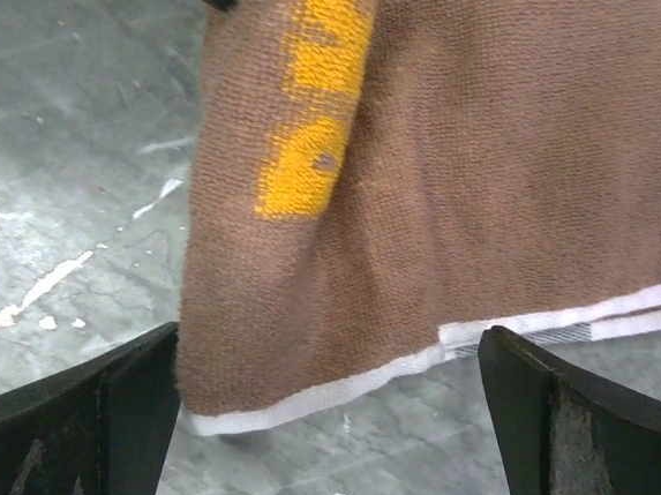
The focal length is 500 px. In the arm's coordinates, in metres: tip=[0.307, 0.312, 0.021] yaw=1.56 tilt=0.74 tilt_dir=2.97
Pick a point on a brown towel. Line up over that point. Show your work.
Brown towel: at (539, 166)
Spot straight below the gripper: (333, 337)
Offset right in the image ≈ 0.060 m
Offset up in the image ≈ 0.050 m
Image right, in the arm's axes = (cos(yaw), sin(yaw)) = (cos(1.56), sin(1.56)) = (0.011, 1.000)
Image up, in the arm's axes = (-sin(yaw), cos(yaw)) = (-1.000, 0.011)
Move = offset right * image right + offset up * image up = 0.060 * (0.011, 1.000) + 0.050 * (-1.000, 0.011) = (-0.049, 0.061) m
Target = tip + move = (0.307, 0.312) + (-0.049, 0.061) = (0.258, 0.373) m
Distance to move = sqrt((-0.049)^2 + 0.061^2) = 0.078 m
Lined up before the move (within 0.02 m)? 0.078 >= 0.02, so no
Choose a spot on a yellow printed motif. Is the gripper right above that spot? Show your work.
Yellow printed motif: at (328, 40)
Spot straight below the gripper: (333, 337)
Offset right in the image ≈ -0.005 m
Offset up in the image ≈ 0.071 m
Image right, in the arm's axes = (cos(yaw), sin(yaw)) = (cos(1.56), sin(1.56)) = (0.011, 1.000)
Image up, in the arm's axes = (-sin(yaw), cos(yaw)) = (-1.000, 0.011)
Move = offset right * image right + offset up * image up = -0.005 * (0.011, 1.000) + 0.071 * (-1.000, 0.011) = (-0.071, -0.004) m
Target = tip + move = (0.307, 0.312) + (-0.071, -0.004) = (0.236, 0.308) m
Distance to move = sqrt((-0.071)^2 + (-0.004)^2) = 0.071 m
Lined up (within 0.02 m)? 0.071 >= 0.02, so no
